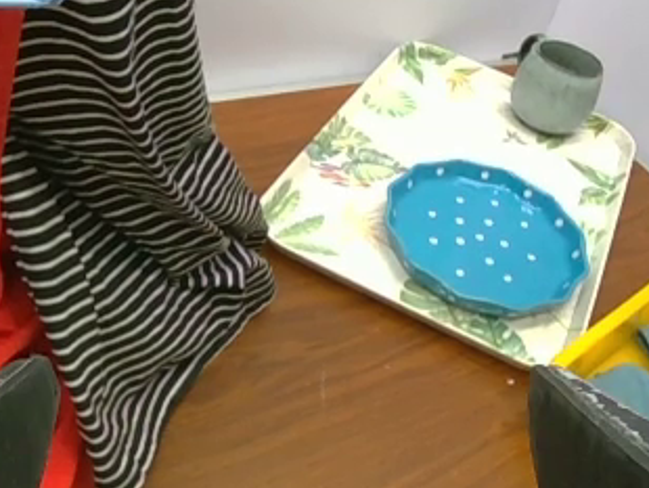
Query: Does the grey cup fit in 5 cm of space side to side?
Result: no
